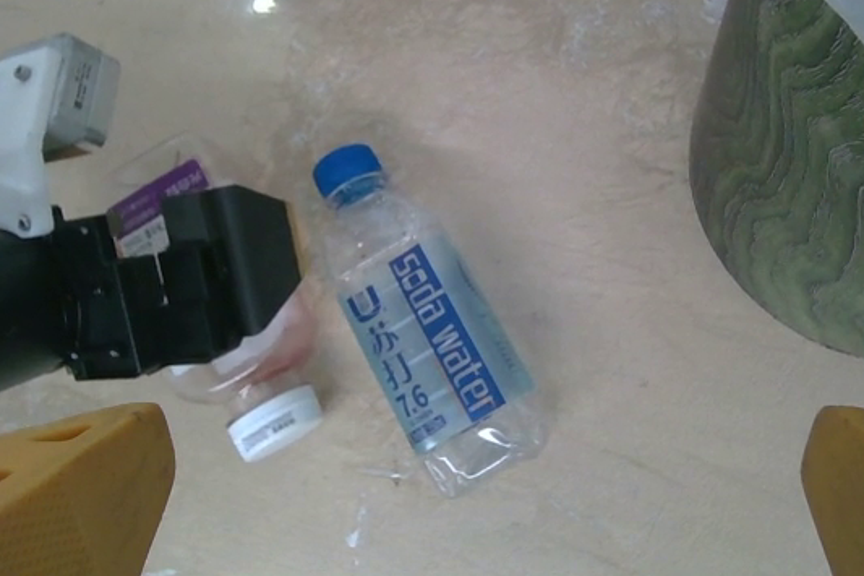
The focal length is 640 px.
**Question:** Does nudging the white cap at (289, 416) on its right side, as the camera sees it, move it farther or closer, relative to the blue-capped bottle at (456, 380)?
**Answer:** farther

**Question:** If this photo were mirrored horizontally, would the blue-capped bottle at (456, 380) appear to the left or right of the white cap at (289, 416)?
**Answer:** left

